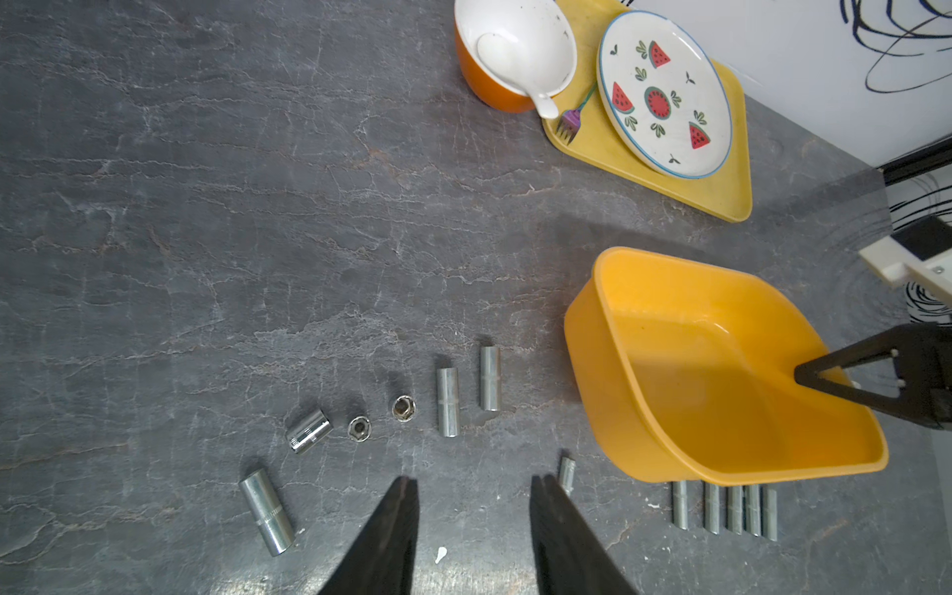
Question: Relative to the gripper's current aim, how far over and up or down is the fork? (Unit: inches) Leave out the unit. Count left and up as positive.
Answer: [-4, 3]

Question: Estimate how far from the lens the fork is. (Unit: inches) Leave out the unit.
Answer: 14

